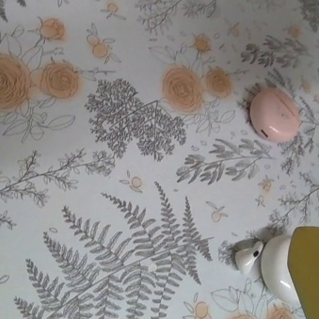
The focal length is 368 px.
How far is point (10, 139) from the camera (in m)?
0.233
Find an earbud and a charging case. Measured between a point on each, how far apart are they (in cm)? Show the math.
Earbud: pixel (247, 255), depth ~ 27.2 cm
Charging case: pixel (276, 116), depth ~ 31.7 cm
Difference in the image plane ~ 11.1 cm
Depth difference = 31.7 - 27.2 = 4.5 cm
Straight-line distance = sqrt(difference in the image plane**2 + depth difference**2) = sqrt(11.1**2 + 4.5**2) = 12.0 cm
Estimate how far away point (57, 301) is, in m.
0.217
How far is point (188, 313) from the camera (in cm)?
25.1
